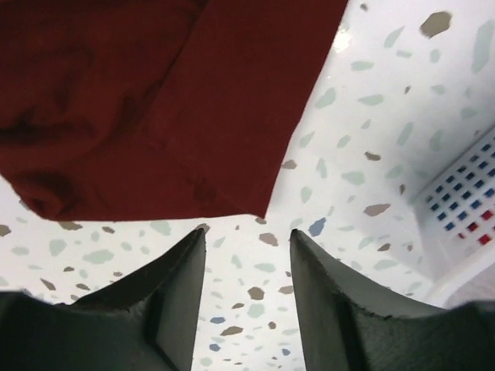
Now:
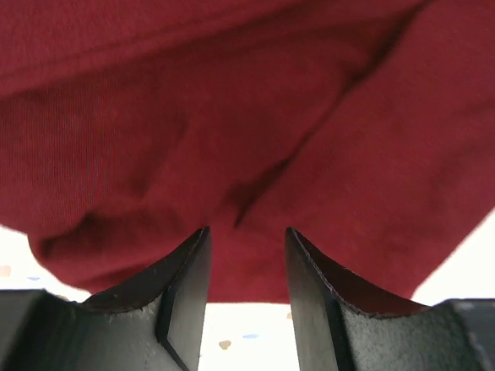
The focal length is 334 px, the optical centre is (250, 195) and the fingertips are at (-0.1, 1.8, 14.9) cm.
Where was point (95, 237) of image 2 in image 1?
[29, 134]
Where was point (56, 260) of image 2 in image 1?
out of view
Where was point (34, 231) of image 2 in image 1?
out of view
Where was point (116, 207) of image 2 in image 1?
[45, 118]
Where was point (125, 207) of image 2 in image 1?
[52, 119]
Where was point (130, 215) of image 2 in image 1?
[56, 124]
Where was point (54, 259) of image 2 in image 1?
out of view
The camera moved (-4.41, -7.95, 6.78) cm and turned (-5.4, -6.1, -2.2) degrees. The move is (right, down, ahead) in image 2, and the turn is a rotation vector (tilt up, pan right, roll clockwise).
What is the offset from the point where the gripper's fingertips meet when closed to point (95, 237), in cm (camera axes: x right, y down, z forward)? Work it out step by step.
Same point in image 1: (29, 134)
Lens distortion: small
Without the rotation = (29, 134) rotated by (5.4, 6.1, 2.2) degrees = (76, 98)
Parallax in y = 98 - 237 = -139 px
Pixels from centre = 98 - 195 = -97 px
Depth = (focal length * move down - pixels from centre * move ahead) / parallax = (334 * (-7.95) - (-97) * 6.78) / (-139) = (-2655.3 - (-657.66)) / (-139) = -1997.64 / (-139) = 14.4 cm
Right of the camera = (x - centre x) * depth / focal length = (95 - 250) * 14.4 / 334 = -6.7 cm
Down from the camera = (y - centre y) * depth / focal length = (237 - 195) * 14.4 / 334 = 1.8 cm
Offset = (right, down, depth) - fingertips = (-6.7, 1.8, 14.4) - (-0.1, 1.8, 14.9) = (-6.6, 0.0, -0.5) cm
Would closing now pinch that exact spot? no
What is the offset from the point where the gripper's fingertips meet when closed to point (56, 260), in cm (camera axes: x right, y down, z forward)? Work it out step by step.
Same point in image 1: out of view, so can't triangulate
Depth by eye: about 14.4 cm
Right of the camera: about -8.5 cm
Down from the camera: about 2.9 cm
Offset = (right, down, depth) - fingertips = (-8.5, 2.9, 14.4) - (-0.1, 1.8, 14.9) = (-8.4, 1.1, -0.5) cm
Would closing now pinch that exact spot? no
